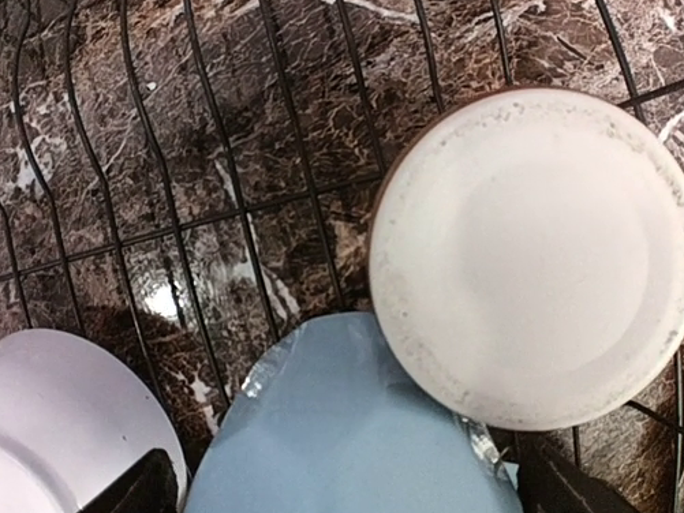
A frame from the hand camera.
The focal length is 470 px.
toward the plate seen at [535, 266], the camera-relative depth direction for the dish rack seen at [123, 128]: closer
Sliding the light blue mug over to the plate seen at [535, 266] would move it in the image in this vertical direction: up.
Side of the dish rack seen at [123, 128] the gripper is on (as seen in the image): right
